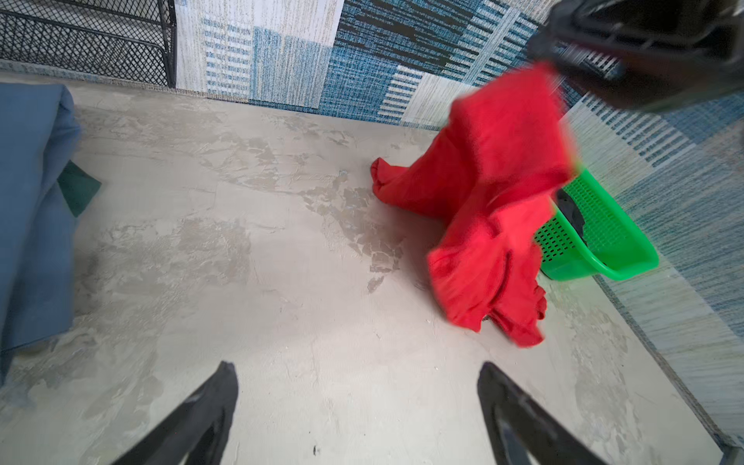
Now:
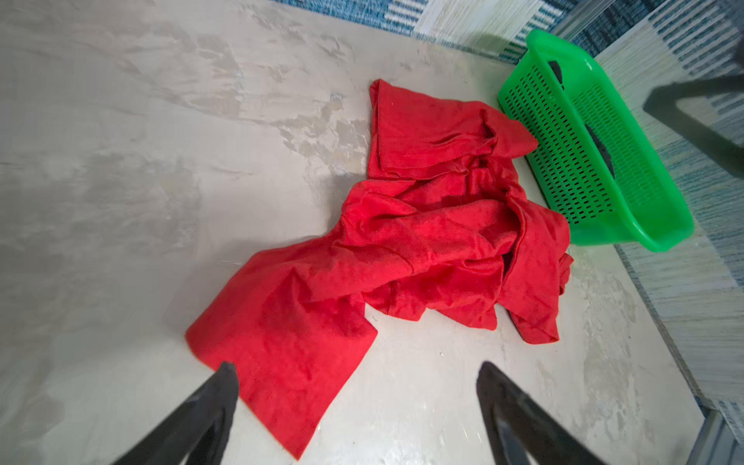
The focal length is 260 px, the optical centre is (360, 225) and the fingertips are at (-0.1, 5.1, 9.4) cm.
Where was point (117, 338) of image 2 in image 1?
[196, 340]
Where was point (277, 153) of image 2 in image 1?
[302, 214]
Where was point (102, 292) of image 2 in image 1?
[188, 308]
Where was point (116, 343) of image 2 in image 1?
[196, 343]
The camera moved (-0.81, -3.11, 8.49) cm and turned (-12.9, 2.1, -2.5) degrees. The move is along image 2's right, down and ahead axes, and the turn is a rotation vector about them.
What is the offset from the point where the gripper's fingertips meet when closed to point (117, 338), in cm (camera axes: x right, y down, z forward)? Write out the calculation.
Same point in image 1: (196, 340)
Lens distortion: small
Corrected for the turn = (196, 340) rotated by (12.9, -2.1, 2.5) degrees = (191, 270)
Shift in x = 191 − 117 = 74 px
Pixels from centre = 191 − 360 = -169 px
Depth = (focal length × move right − pixels from centre × move ahead) ÷ shift = (260 × (-0.81) − (-169) × 8.49) ÷ 74 = (-210.6 − (-1434.81)) ÷ 74 = 1224.21 ÷ 74 = 16.5 cm
Right of the camera ≈ -15.4 cm
Down from the camera ≈ 6.7 cm
Offset = (right, down, depth) − fingertips = (-15.4, 6.7, 16.5) − (-0.1, 5.1, 9.4) = (-15.3, 1.6, 7.1) cm
Would the fingertips close on that exact spot? no
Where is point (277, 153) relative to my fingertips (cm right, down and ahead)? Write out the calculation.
Same point in image 1: (302, 214)
Lens distortion: small
Corrected for the turn = (302, 214) rotated by (12.9, -2.1, 2.5) degrees = (291, 150)
Shift in x = 291 − 277 = 14 px
Pixels from centre = 291 − 360 = -69 px
Depth = (focal length × move right − pixels from centre × move ahead) ÷ shift = (260 × (-0.81) − (-69) × 8.49) ÷ 14 = (-210.6 − (-585.81)) ÷ 14 = 375.21 ÷ 14 = 26.8 cm
Right of the camera ≈ -8.5 cm
Down from the camera ≈ -6.9 cm
Offset = (right, down, depth) − fingertips = (-8.5, -6.9, 26.8) − (-0.1, 5.1, 9.4) = (-8.4, -12.0, 17.4) cm
Would the fingertips close on that exact spot? no
